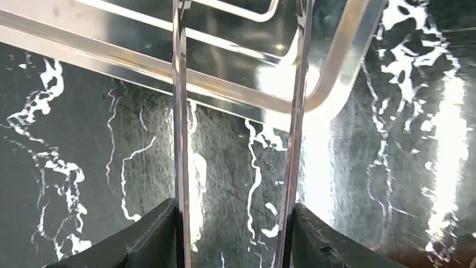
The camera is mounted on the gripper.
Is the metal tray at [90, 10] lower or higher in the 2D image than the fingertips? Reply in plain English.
In the 2D image, the metal tray at [90, 10] appears higher than the fingertips.

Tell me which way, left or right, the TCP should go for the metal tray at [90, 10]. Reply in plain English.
The answer is left.

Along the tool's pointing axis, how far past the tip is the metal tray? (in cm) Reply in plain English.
Roughly 14.7 cm ahead of the tips.

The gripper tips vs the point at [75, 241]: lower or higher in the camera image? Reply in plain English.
The gripper tips are higher in the camera image.

